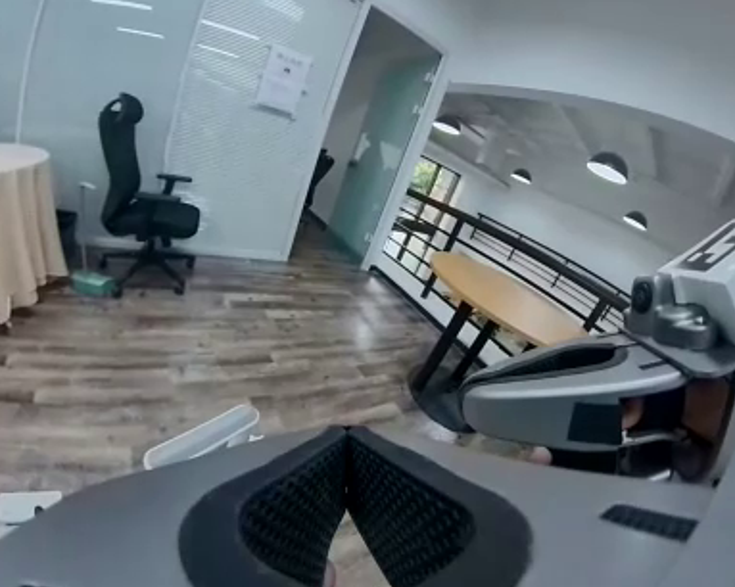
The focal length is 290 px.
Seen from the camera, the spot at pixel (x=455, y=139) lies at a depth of 18 ft.
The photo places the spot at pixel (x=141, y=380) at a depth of 3 ft.
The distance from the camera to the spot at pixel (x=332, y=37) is 6 ft.
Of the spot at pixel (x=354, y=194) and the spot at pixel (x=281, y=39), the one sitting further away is the spot at pixel (x=354, y=194).
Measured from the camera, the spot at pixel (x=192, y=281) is 6 ft away.
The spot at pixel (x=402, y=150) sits 9 ft from the camera.
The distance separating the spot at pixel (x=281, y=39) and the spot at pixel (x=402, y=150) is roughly 5 ft.
